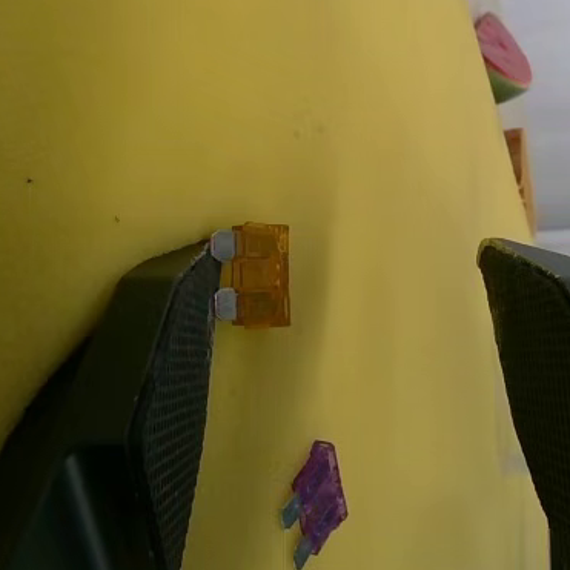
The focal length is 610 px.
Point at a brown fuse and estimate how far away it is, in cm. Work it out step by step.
Position in the image: (261, 275)
Endpoints: (249, 223), (252, 327)
Span in pixels = √((252 - 249)² + (327 - 223)²) = 104 px
Physical span ≈ 1.6 cm
Distance from the camera = focal length × physical span / span in pixels = 610 × 1.6 / 104 = 9.4 cm
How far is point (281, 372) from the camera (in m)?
0.116
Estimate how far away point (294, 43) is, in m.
0.135
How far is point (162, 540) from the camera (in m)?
0.062
